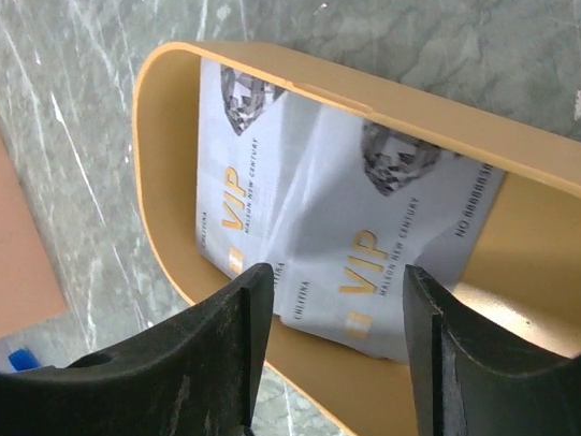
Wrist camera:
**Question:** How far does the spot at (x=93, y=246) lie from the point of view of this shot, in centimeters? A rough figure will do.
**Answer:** 38

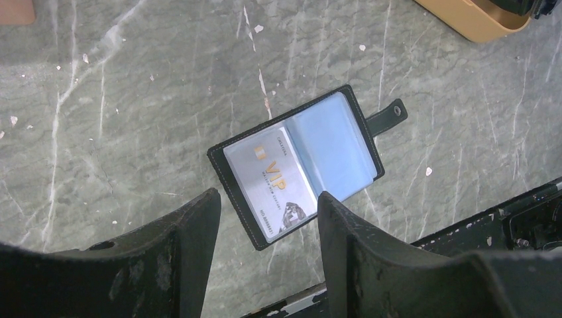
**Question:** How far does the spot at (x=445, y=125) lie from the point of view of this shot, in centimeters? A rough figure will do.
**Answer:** 34

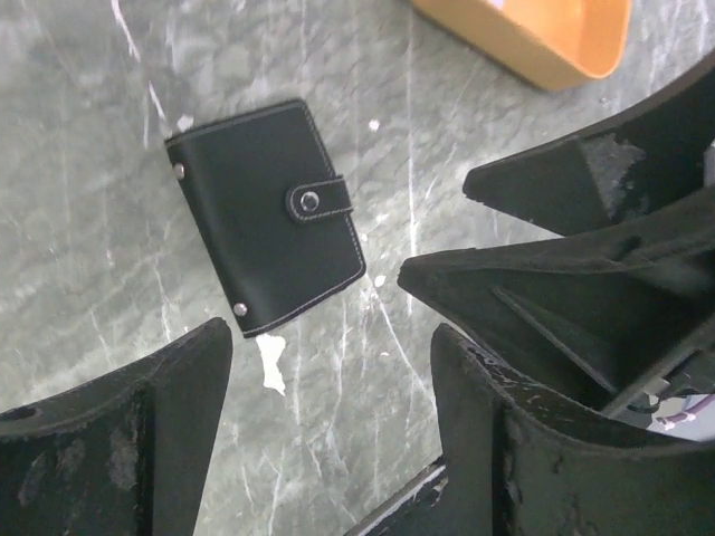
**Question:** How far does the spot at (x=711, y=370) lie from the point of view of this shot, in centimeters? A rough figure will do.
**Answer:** 14

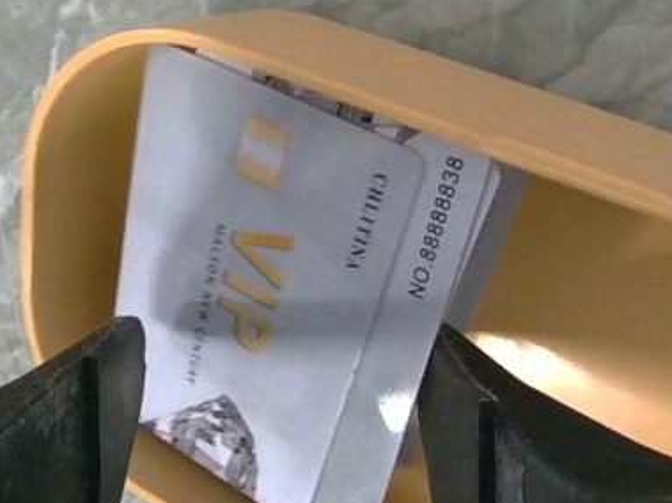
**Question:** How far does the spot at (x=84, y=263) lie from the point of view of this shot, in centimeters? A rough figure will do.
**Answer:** 16

